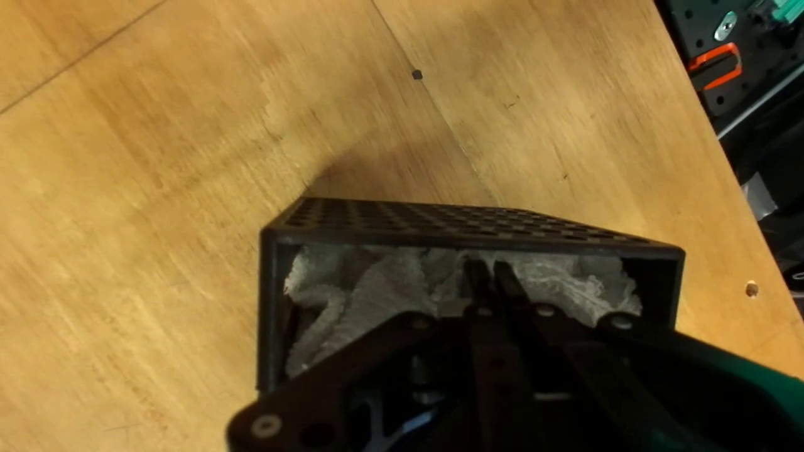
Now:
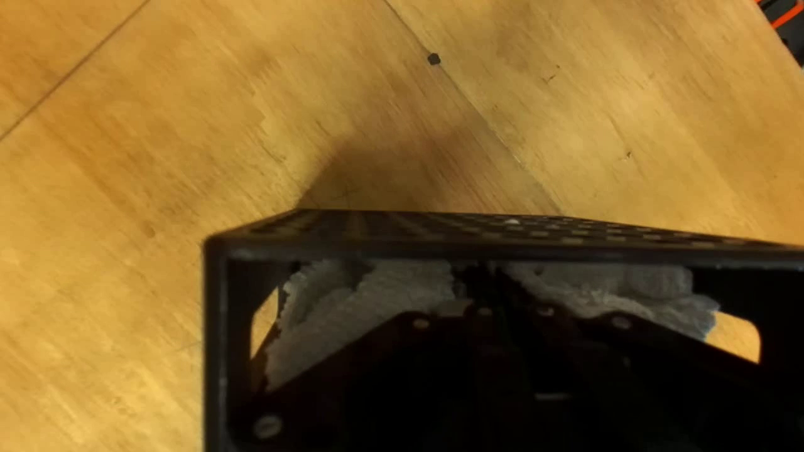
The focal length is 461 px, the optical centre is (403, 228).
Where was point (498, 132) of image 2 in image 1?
[461, 143]
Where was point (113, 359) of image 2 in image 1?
[112, 285]
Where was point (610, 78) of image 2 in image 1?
[559, 113]
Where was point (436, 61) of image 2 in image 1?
[418, 77]
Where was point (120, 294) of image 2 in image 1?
[126, 232]
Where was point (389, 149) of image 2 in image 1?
[369, 143]
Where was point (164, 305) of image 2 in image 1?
[162, 246]
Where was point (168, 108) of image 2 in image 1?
[187, 81]
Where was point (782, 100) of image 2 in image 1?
[694, 151]
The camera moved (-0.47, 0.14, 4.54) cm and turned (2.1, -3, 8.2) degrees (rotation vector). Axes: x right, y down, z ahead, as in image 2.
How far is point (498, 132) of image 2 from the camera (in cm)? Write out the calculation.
In image 1: (461, 143)
Lens distortion: small
Corrected for the turn = (461, 143) rotated by (-2.1, 3, -8.2) degrees = (474, 151)
Shift in x = 474 - 498 = -24 px
Pixels from centre = 474 - 403 = 71 px
Depth = (focal length * move right - pixels from centre * move ahead) / shift = (461 * (-0.47) - 71 * 4.54) / (-24) = (-216.67 - 322.34) / (-24) = -539.01 / (-24) = 22.5 cm
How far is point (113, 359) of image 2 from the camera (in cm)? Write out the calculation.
In image 1: (112, 285)
Lens distortion: small
Corrected for the turn = (112, 285) rotated by (-2.1, 3, -8.2) degrees = (155, 339)
Shift in x = 155 - 113 = 42 px
Pixels from centre = 155 - 403 = -248 px
Depth = (focal length * move right - pixels from centre * move ahead) / shift = (461 * (-0.47) - (-248) * 4.54) / 42 = (-216.67 - (-1125.92)) / 42 = 909.25 / 42 = 21.6 cm
